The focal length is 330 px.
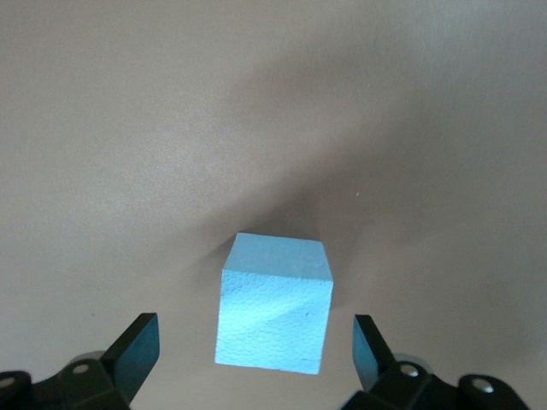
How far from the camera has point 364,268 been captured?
23.7cm

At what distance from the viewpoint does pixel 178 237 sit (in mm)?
233

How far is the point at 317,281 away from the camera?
6.85 inches

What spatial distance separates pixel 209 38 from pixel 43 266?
20.0cm

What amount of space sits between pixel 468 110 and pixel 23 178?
0.298 metres

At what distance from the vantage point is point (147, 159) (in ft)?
0.719

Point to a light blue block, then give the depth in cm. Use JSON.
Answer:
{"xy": [275, 314], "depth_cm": 18.0}

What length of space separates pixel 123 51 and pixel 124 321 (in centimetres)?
19.0

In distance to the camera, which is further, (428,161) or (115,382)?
(428,161)

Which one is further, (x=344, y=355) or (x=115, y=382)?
(x=344, y=355)

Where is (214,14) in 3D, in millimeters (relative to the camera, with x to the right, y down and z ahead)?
(-37, -117, 197)

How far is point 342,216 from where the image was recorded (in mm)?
227

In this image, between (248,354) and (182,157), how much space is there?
0.129 metres

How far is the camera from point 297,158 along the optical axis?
0.218 meters

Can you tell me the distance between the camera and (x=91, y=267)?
23.9 cm

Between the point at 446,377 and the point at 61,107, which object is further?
the point at 446,377

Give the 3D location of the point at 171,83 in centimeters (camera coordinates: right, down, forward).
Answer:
(-6.6, -7.9, 20.7)

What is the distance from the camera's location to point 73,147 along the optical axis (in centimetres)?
21.8
